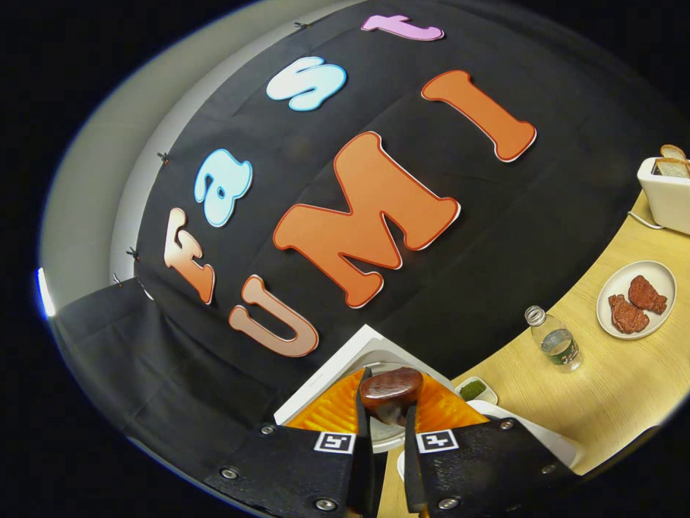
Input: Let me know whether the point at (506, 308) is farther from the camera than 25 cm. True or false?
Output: True.
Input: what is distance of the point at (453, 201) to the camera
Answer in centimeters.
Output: 44.3 cm.
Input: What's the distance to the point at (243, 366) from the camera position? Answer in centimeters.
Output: 81.1 cm.
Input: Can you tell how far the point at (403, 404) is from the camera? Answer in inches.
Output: 3.5 in.
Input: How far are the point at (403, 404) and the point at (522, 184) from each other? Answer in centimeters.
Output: 54.4 cm.
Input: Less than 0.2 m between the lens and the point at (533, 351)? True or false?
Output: False.
